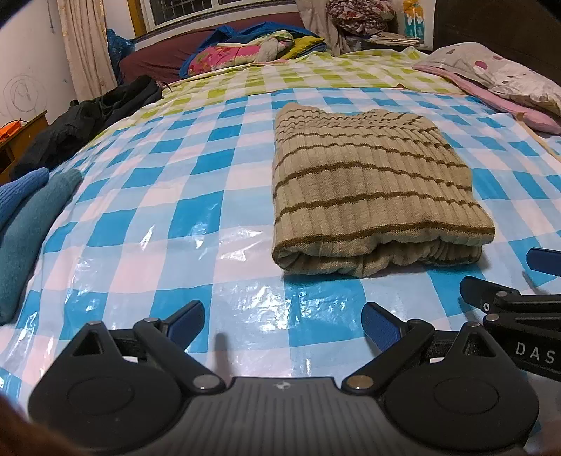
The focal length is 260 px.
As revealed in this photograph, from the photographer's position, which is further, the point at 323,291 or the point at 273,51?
the point at 273,51

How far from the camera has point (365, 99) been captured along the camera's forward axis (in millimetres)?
490

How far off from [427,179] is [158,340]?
210 millimetres

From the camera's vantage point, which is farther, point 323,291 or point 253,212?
point 253,212

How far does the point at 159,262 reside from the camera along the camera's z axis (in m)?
0.219

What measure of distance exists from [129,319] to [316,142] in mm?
213

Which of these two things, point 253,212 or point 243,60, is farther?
point 243,60

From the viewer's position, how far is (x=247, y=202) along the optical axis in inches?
10.12

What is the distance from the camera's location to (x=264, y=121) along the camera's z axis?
1.389ft

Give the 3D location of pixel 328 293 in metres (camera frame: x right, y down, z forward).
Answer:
(0.032, 0.035, 0.179)

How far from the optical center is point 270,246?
216mm

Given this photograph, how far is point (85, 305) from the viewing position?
0.189 metres

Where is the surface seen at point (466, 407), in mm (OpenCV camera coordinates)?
(42, 37, 39)

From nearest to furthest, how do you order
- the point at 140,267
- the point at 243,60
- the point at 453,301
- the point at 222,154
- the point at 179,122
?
1. the point at 453,301
2. the point at 140,267
3. the point at 222,154
4. the point at 179,122
5. the point at 243,60

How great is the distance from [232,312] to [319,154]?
133 millimetres

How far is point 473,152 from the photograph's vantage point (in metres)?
0.285

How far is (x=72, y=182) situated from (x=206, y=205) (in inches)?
13.20

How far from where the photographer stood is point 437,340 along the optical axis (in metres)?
0.079

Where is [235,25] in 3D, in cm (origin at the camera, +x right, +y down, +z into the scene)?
(-36.8, -170.5, 147.7)

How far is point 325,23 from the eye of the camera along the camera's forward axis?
4.883 ft

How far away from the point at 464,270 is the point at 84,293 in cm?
34.4

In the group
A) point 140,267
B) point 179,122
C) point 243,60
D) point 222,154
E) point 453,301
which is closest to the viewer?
point 453,301

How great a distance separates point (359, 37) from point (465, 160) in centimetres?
186.4
